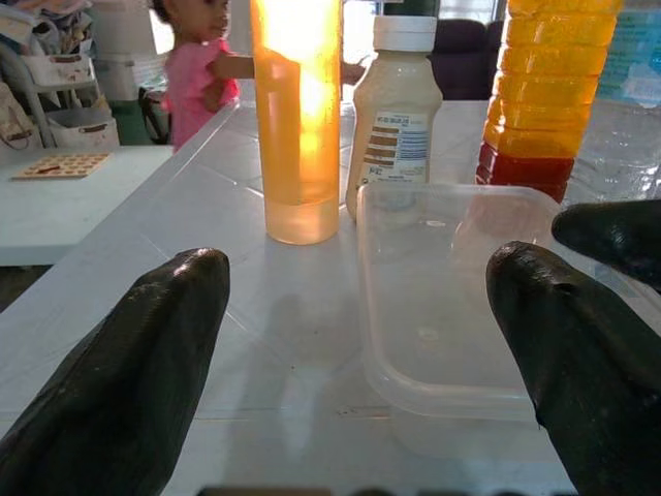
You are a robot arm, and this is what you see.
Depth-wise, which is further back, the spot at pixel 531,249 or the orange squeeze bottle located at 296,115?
the orange squeeze bottle located at 296,115
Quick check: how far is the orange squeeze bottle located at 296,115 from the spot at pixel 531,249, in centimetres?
19 cm
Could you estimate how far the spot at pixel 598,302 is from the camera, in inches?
3 in
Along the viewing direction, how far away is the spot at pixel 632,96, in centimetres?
27 cm
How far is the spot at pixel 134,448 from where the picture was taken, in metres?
0.06 m
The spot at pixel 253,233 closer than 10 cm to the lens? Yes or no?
no
